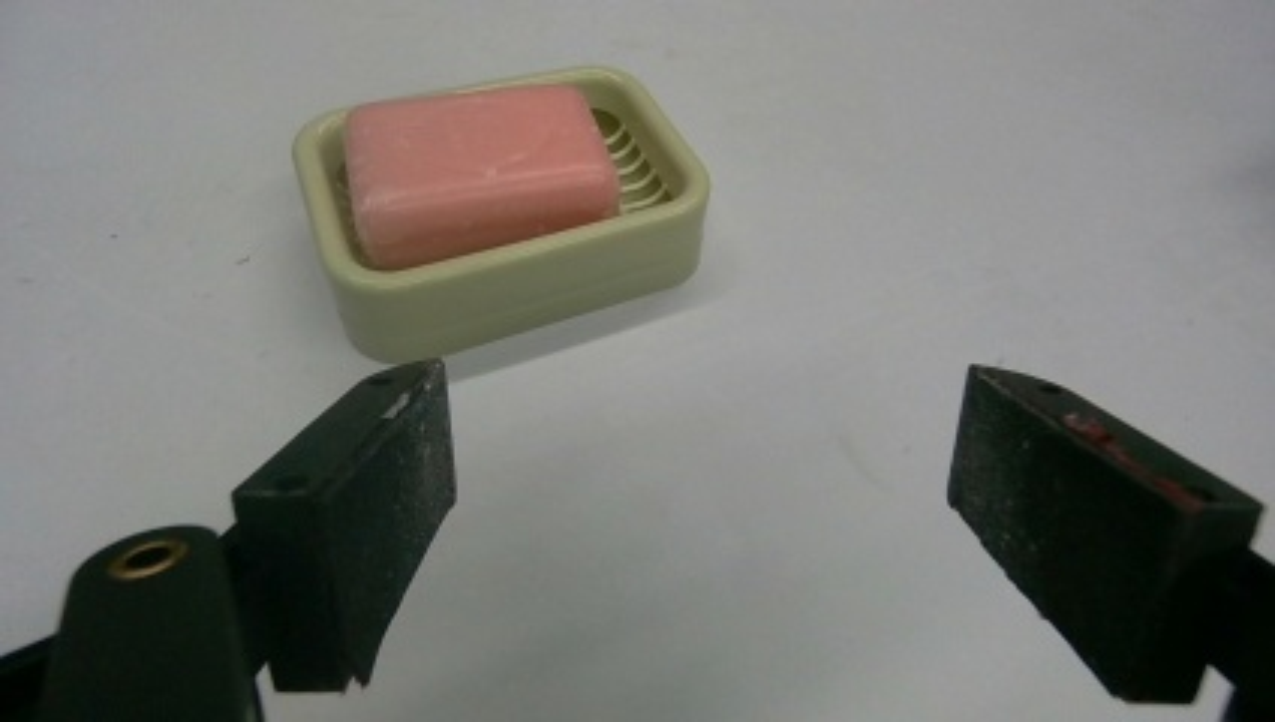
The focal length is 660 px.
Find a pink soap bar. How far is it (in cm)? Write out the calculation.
Position in the image: (479, 169)
Opposite edges: (349, 191), (608, 154)
Apparent span = √((608 − 349)² + (191 − 154)²) = 262 px
Real span ≈ 7.5 cm
Depth = focal length × real span ÷ apparent span = 660 × 7.5 ÷ 262 = 18.9 cm
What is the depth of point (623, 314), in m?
0.219
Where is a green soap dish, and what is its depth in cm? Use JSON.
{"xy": [422, 311], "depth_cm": 18.5}
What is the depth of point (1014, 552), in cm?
8.5
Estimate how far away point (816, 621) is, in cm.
17.0
